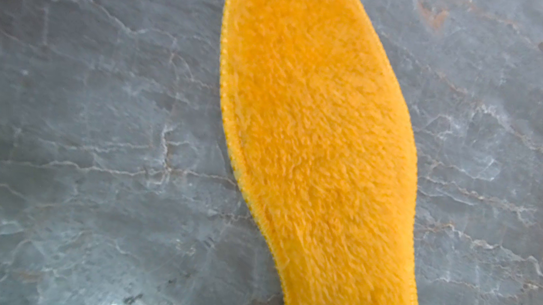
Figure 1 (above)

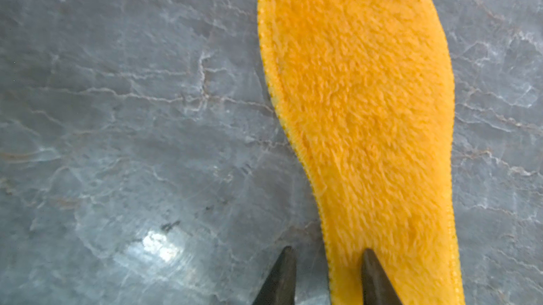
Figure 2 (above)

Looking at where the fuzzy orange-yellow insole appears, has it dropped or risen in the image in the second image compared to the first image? risen
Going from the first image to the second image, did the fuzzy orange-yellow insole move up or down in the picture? up
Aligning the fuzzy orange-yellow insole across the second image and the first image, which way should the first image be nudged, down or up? up
